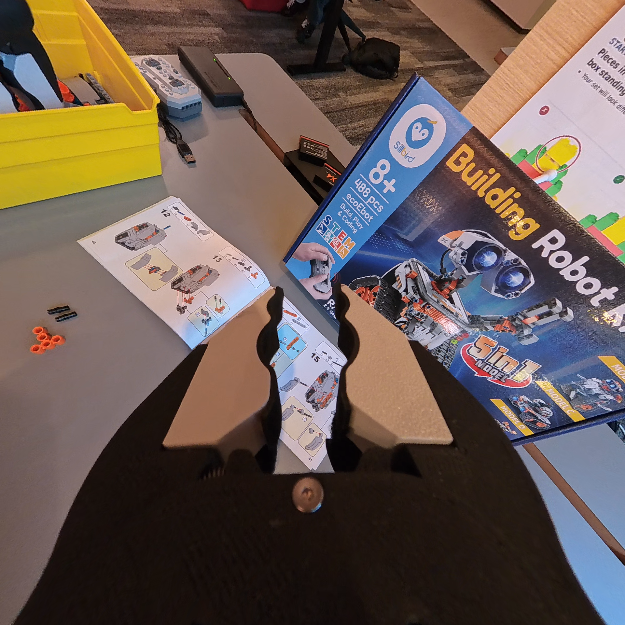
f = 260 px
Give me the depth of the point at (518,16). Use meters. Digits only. 4.486
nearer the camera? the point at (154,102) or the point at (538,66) point at (538,66)
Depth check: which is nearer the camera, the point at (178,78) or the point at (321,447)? point at (321,447)
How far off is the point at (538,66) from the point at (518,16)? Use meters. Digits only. 7.262
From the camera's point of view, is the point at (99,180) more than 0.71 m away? no
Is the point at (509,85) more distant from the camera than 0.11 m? yes
